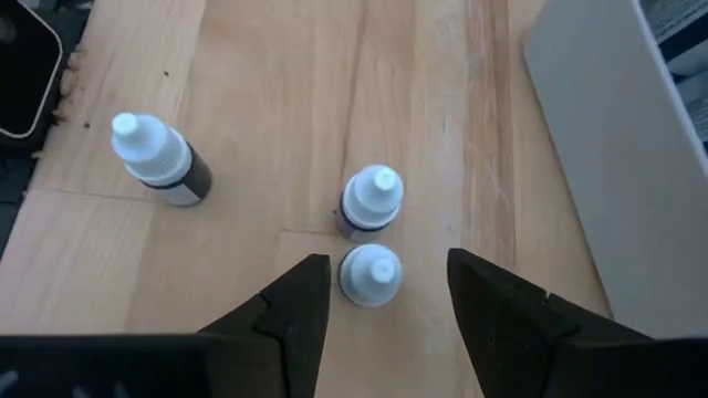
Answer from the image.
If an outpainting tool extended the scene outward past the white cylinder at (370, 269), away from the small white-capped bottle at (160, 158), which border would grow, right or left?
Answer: right
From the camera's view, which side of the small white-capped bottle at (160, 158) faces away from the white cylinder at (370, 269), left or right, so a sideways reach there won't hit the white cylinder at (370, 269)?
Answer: left
